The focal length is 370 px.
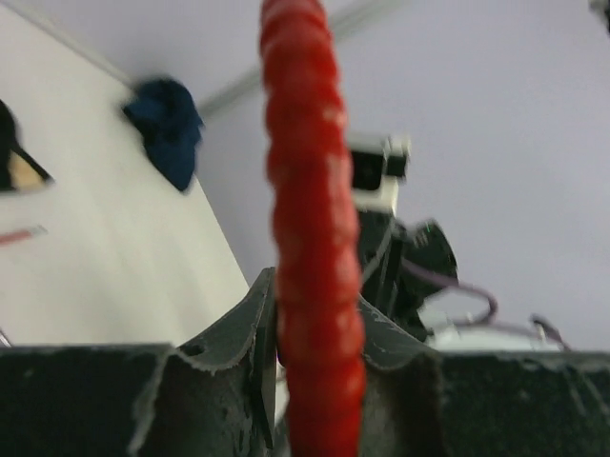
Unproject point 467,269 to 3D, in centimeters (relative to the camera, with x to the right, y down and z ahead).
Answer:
(32.5, 8.8, 77.1)

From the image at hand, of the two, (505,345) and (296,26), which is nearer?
(296,26)

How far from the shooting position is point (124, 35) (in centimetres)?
64.0

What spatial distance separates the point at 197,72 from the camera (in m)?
0.813

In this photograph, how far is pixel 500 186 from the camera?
77.0 cm

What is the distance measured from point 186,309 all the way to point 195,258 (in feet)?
0.419

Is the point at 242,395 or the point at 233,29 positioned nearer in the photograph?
the point at 242,395

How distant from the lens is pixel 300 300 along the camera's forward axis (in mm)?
61

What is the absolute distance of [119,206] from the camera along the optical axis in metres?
0.517

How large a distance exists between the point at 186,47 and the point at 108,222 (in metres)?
0.435

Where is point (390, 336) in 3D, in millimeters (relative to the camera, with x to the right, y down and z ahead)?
(17, 24, 81)

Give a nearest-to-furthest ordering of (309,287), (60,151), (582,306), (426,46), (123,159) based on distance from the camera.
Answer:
(309,287) → (60,151) → (123,159) → (582,306) → (426,46)

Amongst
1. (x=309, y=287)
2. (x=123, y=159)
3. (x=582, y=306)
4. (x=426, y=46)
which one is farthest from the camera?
(x=426, y=46)

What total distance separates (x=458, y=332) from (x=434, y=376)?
394 millimetres

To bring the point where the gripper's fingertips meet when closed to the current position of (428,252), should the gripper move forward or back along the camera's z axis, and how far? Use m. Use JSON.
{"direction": "forward", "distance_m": 0.190}

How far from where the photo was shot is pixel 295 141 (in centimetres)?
6.1

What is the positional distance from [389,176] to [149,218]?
421 millimetres

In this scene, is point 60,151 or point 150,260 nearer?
point 60,151

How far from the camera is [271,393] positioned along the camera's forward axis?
111mm

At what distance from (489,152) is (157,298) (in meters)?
0.694

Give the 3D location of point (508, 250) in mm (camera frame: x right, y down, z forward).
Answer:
(405, 48, 759)

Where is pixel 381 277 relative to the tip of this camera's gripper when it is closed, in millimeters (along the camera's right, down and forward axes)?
(53, 17, 118)

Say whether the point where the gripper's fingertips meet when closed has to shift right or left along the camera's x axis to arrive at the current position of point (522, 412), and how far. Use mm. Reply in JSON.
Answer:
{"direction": "right", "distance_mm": 20}

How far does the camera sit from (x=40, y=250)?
36.0 cm

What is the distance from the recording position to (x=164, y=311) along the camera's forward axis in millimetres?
489

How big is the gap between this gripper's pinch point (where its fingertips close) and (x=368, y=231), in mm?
123

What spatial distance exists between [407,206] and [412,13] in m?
0.440
